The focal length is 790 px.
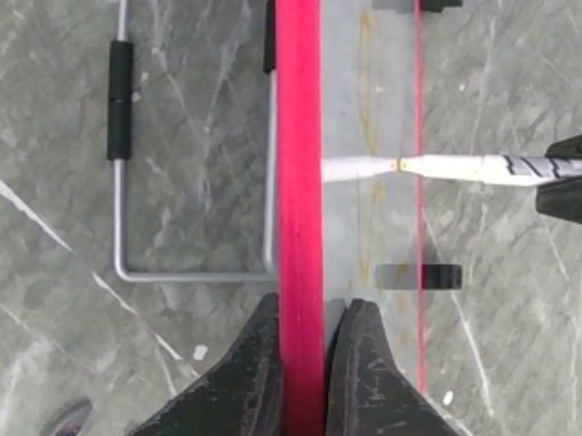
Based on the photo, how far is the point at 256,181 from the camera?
0.387 meters

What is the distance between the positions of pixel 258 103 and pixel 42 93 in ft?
0.324

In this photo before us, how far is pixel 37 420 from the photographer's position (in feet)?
1.139

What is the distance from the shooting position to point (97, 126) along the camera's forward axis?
36.0cm

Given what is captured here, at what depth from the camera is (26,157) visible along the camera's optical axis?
34.8 cm

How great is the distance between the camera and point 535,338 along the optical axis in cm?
45.0

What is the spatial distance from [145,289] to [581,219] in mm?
200

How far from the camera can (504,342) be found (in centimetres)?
44.1

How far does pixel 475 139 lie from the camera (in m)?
0.436

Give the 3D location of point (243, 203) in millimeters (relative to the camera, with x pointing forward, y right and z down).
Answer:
(385, -22, -7)

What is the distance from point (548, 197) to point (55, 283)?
0.214 metres

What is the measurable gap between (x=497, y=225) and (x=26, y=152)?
251mm

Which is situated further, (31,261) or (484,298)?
(484,298)

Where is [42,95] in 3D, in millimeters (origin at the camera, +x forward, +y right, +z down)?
(351, -107, -53)

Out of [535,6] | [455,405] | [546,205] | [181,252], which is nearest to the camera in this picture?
[546,205]

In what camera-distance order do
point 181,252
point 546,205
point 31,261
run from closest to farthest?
point 546,205
point 31,261
point 181,252

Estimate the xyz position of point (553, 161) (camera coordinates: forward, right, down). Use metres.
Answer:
(0.253, 0.087, -0.019)

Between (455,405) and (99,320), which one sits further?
(455,405)

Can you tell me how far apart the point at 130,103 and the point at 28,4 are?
59 millimetres

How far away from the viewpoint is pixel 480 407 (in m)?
0.434

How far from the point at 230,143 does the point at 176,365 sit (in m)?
0.108

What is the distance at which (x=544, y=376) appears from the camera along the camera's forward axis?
0.451 meters

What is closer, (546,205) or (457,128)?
(546,205)
